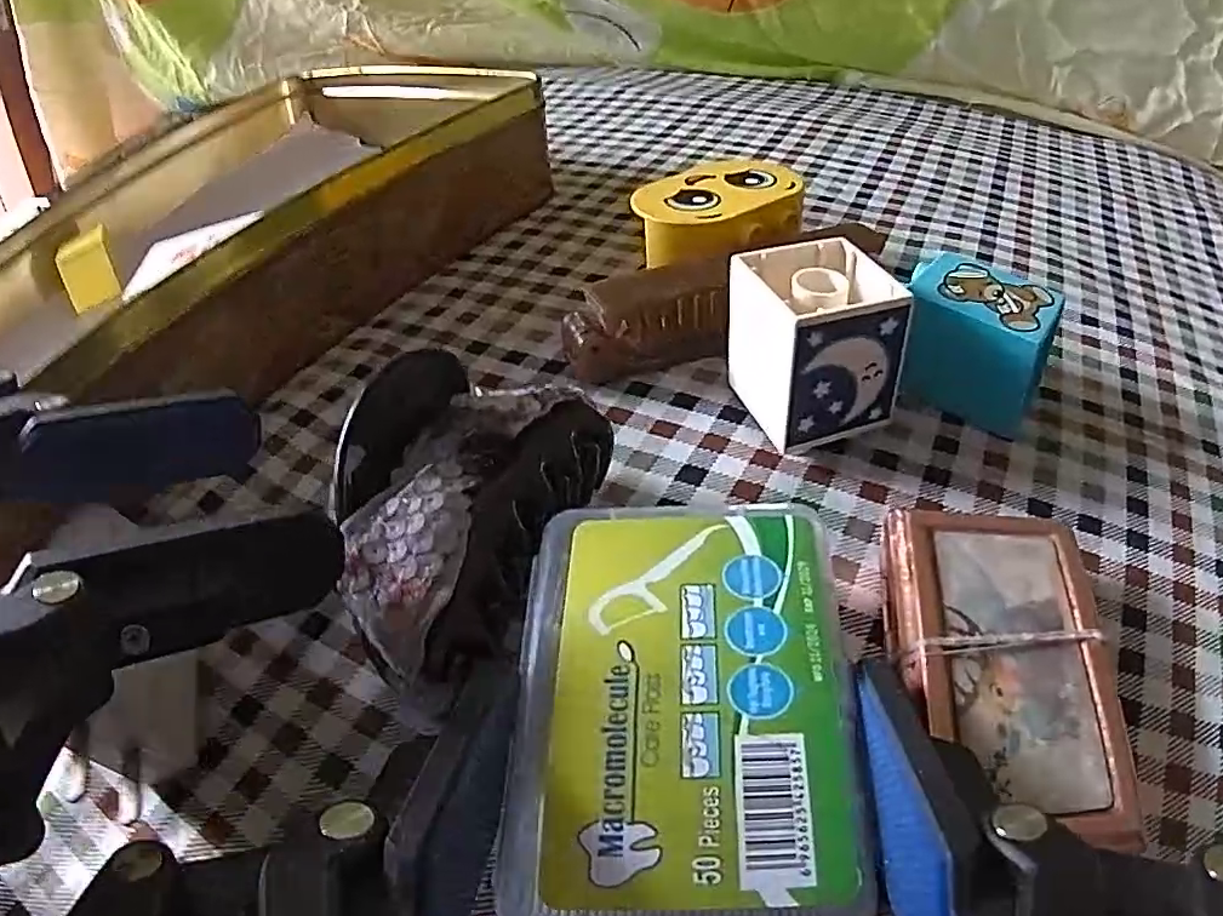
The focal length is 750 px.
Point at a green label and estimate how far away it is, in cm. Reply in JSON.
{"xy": [702, 757], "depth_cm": 9.7}
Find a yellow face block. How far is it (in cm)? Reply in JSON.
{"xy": [729, 205], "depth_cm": 21.2}
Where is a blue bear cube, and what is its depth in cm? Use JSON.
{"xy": [984, 325], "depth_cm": 16.7}
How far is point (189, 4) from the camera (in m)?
0.43
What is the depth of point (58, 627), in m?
0.07
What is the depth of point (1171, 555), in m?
0.15
